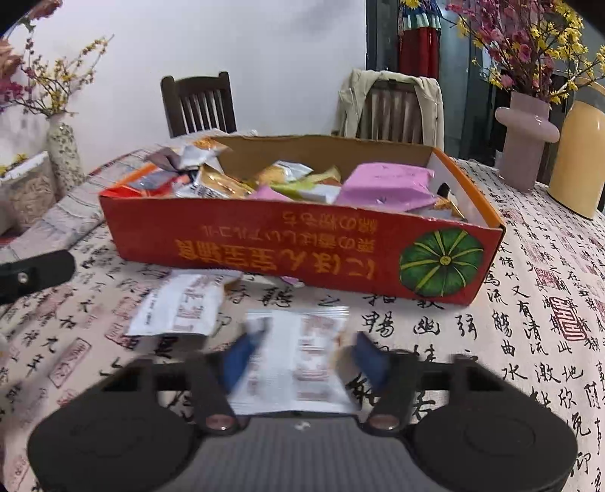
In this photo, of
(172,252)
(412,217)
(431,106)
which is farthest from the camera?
(431,106)

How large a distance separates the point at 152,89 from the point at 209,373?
98.4 centimetres

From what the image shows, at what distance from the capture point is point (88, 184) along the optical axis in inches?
15.61

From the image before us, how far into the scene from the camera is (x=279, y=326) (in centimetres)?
13.7

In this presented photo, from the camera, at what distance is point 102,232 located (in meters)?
0.290

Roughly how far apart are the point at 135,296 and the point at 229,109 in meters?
1.152

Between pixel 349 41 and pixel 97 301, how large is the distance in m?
1.972

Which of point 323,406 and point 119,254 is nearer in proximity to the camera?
point 323,406

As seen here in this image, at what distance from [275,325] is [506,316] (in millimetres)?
179

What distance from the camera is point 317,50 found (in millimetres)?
1376

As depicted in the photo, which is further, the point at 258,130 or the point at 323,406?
the point at 258,130

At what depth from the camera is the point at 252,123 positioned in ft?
4.492

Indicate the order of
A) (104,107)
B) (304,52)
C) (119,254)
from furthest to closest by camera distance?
(304,52), (104,107), (119,254)

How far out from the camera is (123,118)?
608mm

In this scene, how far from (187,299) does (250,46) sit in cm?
155.3

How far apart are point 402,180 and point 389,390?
0.151 meters

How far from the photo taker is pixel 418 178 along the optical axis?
0.180 metres

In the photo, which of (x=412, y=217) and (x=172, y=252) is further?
(x=172, y=252)

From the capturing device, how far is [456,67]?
1.406 m

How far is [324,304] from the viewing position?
0.195 m

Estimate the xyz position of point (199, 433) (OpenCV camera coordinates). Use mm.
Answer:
(-23, 36, 52)

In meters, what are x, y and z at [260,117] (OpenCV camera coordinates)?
(-0.249, -0.894, 1.436)

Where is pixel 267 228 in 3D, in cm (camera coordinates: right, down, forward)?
(-2.4, -2.8, 17.9)
